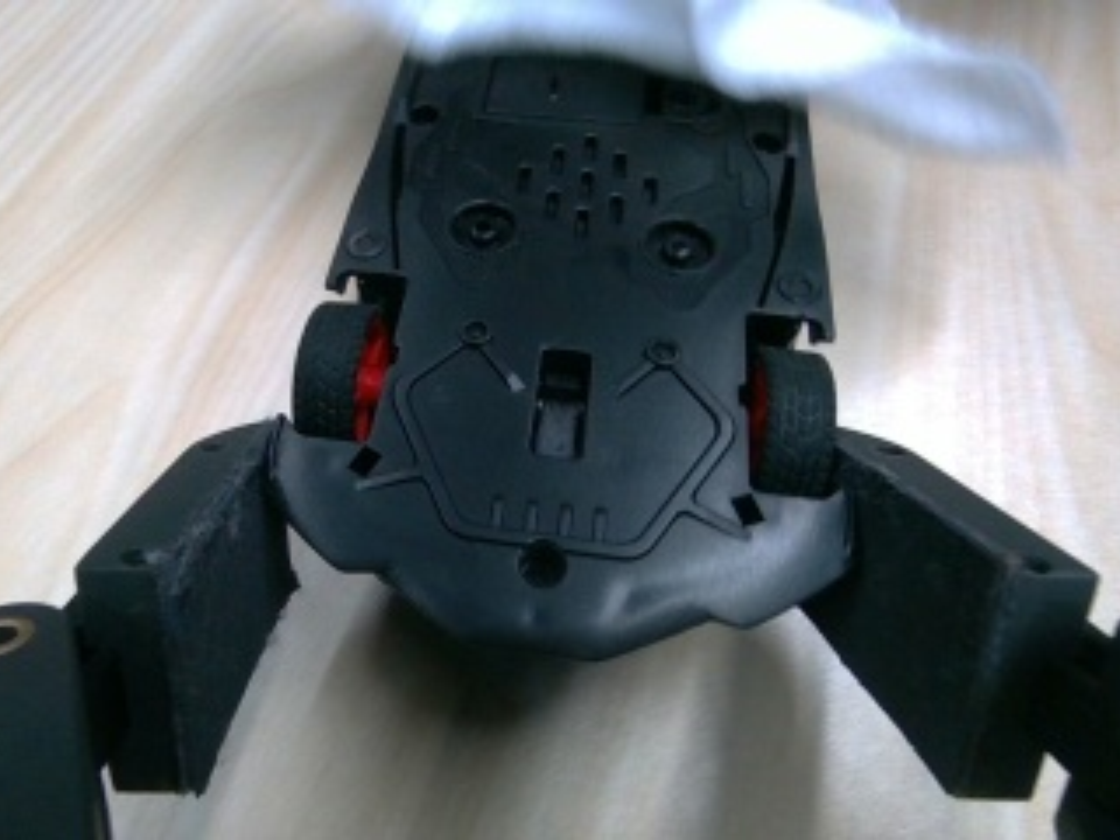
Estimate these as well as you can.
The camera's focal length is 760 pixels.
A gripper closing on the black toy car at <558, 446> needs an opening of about 5.8 cm.
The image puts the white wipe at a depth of 9.6 cm.
